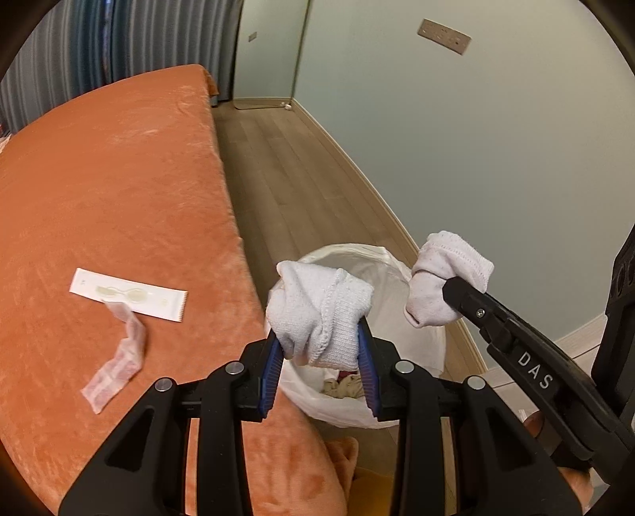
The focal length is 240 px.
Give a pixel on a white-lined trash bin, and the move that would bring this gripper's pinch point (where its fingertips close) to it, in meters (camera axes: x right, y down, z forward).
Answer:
[396,274], offset (0.125, -0.009, 0.246)

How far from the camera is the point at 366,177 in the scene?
1.256 m

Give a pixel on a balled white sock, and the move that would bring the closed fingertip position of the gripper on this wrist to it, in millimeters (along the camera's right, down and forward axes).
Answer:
(317, 313), offset (0, -11, -26)

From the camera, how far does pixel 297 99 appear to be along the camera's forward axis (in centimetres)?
167.2

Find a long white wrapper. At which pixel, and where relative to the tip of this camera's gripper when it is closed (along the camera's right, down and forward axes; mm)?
(126, 293), offset (-266, 14, 130)

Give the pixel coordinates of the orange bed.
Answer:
(99, 178)

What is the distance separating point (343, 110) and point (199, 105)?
91.9 centimetres

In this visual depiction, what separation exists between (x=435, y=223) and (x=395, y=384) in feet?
3.306

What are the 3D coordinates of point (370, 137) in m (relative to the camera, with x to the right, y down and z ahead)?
(0.266, -0.623, 1.140)

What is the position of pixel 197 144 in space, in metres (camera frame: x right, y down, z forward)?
(-0.281, -0.265, 0.474)

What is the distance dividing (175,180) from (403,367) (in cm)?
47.9

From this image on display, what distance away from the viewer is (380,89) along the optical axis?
37.47 inches

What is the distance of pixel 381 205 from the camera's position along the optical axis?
3.883 ft

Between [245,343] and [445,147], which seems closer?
[245,343]

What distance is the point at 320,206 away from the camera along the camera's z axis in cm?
115.3

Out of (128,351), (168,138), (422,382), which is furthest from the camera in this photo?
(168,138)

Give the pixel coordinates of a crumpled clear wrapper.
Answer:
[117,363]

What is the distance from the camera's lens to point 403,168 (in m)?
1.012

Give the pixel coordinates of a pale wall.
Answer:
[476,138]

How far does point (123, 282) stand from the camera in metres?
0.267

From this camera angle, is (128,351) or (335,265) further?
(335,265)

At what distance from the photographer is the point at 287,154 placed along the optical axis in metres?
1.340

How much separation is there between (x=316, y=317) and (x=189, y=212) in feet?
1.151
